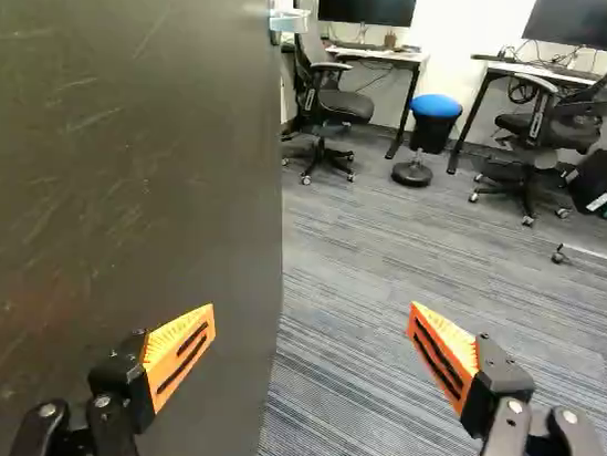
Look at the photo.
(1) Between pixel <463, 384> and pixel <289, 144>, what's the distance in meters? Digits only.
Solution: 2.73
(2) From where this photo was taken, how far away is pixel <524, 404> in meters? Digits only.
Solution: 0.10
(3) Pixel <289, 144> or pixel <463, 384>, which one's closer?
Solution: pixel <463, 384>
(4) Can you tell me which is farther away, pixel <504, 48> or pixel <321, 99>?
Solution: pixel <504, 48>
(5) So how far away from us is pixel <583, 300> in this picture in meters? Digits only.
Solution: 1.26
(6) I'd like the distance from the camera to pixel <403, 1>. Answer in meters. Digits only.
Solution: 2.17
